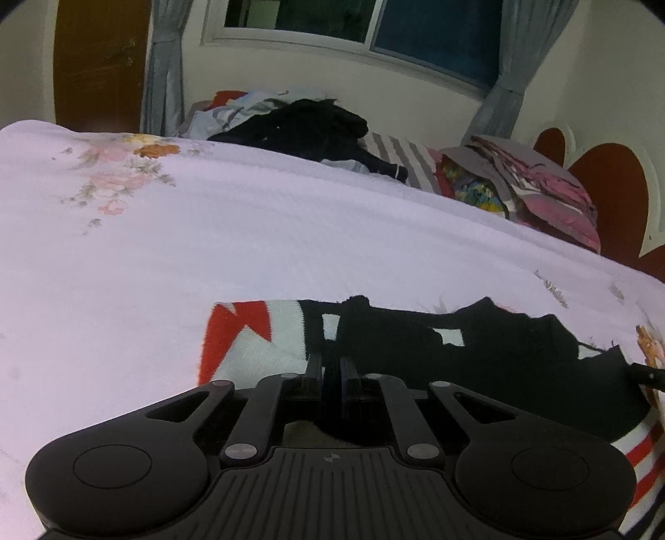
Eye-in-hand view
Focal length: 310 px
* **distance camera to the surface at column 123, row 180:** 26 cm
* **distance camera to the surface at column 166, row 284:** 19 cm
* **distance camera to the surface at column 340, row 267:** 25 cm
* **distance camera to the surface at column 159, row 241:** 22 cm
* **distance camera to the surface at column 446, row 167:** 122 cm
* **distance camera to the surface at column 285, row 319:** 18 cm
